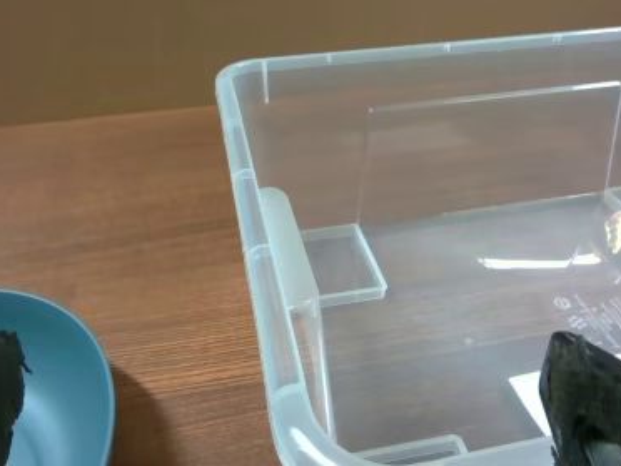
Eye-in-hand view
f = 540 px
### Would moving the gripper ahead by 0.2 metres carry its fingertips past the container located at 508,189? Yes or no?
no

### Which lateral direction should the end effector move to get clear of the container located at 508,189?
left

